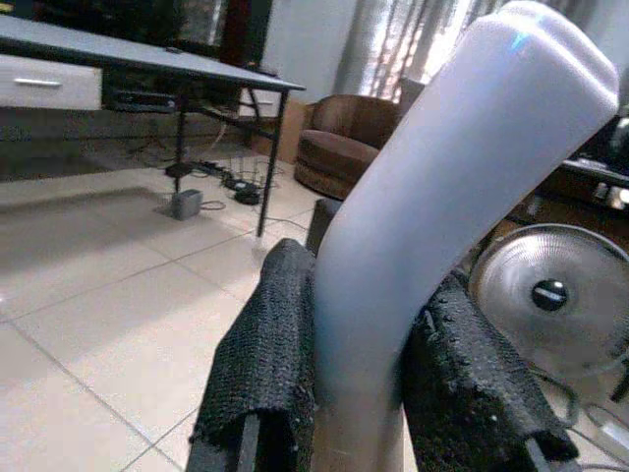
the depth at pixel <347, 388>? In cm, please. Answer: 7.4 centimeters
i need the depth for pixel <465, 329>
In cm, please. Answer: 6.4 centimeters
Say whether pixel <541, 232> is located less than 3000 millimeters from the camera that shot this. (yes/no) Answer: Yes
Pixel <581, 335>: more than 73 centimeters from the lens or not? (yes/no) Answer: Yes
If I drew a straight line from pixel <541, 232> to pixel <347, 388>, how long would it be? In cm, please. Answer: 123.0 centimeters
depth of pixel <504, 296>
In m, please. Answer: 1.124 meters
